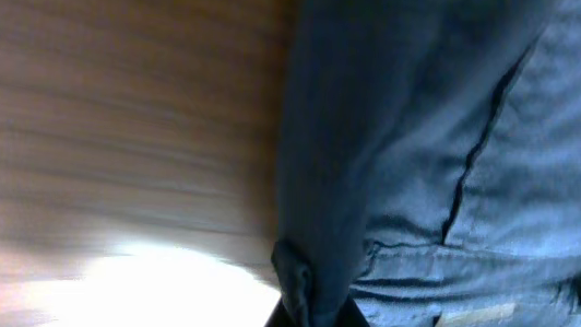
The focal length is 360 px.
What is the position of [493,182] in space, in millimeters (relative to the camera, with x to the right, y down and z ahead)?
(58, 5, 96)

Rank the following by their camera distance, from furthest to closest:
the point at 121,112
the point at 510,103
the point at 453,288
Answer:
the point at 453,288
the point at 510,103
the point at 121,112

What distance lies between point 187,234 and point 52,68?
1.62 inches

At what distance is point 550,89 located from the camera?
86mm

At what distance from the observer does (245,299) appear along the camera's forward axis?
97mm

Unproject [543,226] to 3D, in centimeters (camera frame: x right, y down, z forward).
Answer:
(8.3, 2.1, 10.9)

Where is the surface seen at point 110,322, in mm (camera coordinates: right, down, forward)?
(-44, 39, 89)

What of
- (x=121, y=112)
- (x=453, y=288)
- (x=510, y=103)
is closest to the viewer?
(x=121, y=112)

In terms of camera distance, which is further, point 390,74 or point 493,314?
point 493,314

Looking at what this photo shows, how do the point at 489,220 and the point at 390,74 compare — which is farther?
the point at 489,220

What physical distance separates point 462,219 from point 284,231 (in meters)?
0.053

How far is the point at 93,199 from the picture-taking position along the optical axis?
72mm

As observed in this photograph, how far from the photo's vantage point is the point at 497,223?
0.102m

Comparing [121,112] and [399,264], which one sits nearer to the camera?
[121,112]

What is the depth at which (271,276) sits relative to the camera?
0.095 metres

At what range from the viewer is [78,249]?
7.7 centimetres

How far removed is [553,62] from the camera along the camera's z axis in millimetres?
82

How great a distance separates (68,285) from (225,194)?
41 millimetres

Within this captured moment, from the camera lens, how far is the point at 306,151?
0.248 ft

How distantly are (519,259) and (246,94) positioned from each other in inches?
4.41

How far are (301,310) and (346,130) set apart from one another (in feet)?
0.130

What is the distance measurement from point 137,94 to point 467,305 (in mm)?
126

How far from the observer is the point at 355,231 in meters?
0.090
